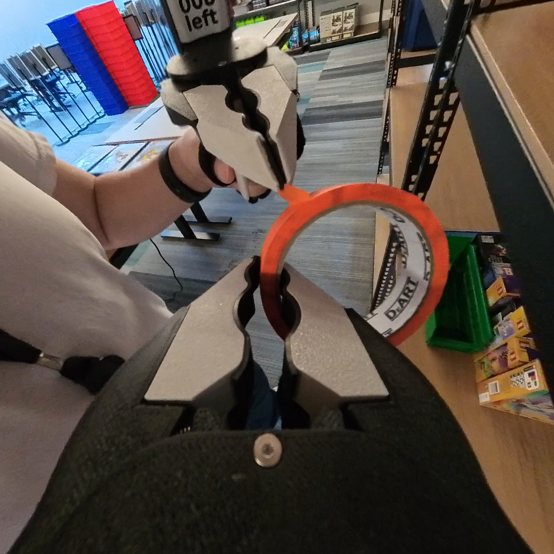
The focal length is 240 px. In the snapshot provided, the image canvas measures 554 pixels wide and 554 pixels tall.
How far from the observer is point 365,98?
2996 millimetres

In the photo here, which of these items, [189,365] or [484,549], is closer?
[484,549]

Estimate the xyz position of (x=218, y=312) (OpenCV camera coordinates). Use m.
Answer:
(-0.022, 0.014, 0.092)

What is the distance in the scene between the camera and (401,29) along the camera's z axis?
1.369 m

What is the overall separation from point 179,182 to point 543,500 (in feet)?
2.516

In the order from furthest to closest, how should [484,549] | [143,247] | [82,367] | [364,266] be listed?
[143,247]
[364,266]
[82,367]
[484,549]

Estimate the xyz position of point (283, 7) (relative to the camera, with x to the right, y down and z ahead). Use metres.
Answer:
(0.102, -4.582, 4.233)

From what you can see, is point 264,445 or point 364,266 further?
point 364,266

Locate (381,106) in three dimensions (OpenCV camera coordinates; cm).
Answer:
(117.6, -191.9, 280.7)

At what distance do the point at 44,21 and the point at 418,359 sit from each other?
6804 millimetres

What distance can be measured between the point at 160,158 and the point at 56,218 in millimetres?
120

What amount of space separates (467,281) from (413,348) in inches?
8.62

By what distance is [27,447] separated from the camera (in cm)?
15.6

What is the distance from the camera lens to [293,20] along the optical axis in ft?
8.882

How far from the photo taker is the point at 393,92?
144.0 centimetres

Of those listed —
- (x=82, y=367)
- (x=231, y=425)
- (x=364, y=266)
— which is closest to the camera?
(x=82, y=367)

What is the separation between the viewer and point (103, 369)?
201 mm

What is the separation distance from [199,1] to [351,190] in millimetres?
179

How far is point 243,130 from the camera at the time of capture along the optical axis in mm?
121

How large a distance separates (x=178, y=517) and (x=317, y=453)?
2.7 cm

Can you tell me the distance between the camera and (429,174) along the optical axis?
592 mm

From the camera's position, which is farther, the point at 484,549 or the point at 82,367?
the point at 82,367

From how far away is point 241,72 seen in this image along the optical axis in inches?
6.36
